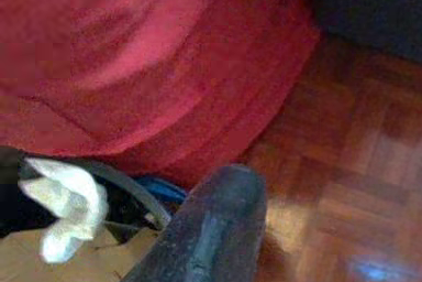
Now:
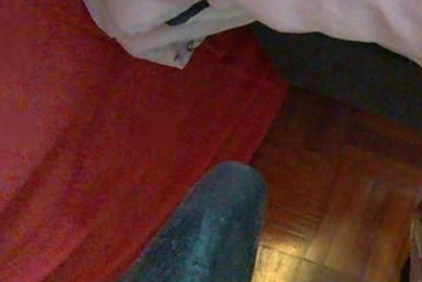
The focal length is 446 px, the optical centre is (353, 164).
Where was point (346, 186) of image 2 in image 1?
[366, 112]
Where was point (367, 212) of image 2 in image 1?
[383, 130]
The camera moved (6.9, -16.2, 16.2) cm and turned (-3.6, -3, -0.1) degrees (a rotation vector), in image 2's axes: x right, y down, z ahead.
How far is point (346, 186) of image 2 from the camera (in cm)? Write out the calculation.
In image 1: (366, 112)
Lens distortion: small
With the camera's turn undone = (366, 112) rotated by (3.6, 3, 0.1) degrees = (390, 83)
Parallax in y = 83 - 186 = -103 px
Pixels from centre = 83 - 164 = -81 px
Depth = (focal length · move down - pixels from centre · move ahead) / parallax = (446 · (-16.2) - (-81) · 16.2) / (-103) = (-7225.2 - (-1312.2)) / (-103) = -5913 / (-103) = 57.4 cm
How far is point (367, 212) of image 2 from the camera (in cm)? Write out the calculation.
In image 1: (383, 130)
Lens distortion: small
With the camera's turn undone = (383, 130) rotated by (3.6, 3, 0.1) degrees = (407, 101)
Parallax in y = 101 - 212 = -111 px
Pixels from centre = 101 - 164 = -63 px
Depth = (focal length · move down - pixels from centre · move ahead) / parallax = (446 · (-16.2) - (-63) · 16.2) / (-111) = (-7225.2 - (-1020.6)) / (-111) = -6204.6 / (-111) = 55.9 cm
